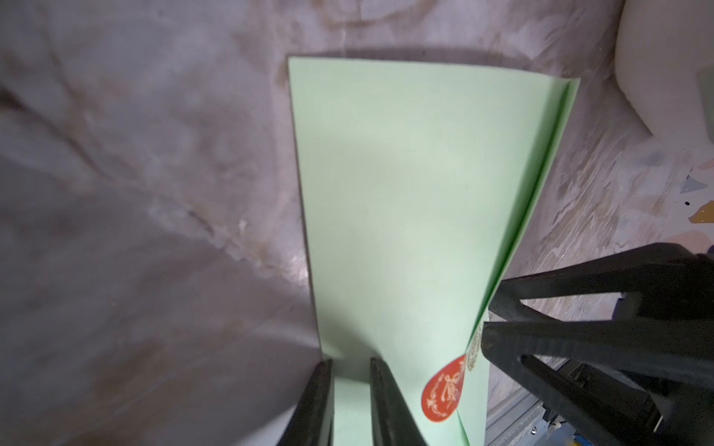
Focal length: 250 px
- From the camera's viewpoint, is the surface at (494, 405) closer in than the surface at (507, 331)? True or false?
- False.
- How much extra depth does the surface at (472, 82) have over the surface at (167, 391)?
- 2.0 cm.
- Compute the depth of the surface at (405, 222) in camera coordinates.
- 8.5 cm.
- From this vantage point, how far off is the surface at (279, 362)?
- 8.3 cm.
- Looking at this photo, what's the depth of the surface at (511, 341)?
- 10.1 cm.
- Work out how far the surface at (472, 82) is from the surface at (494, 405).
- 23.8 cm.
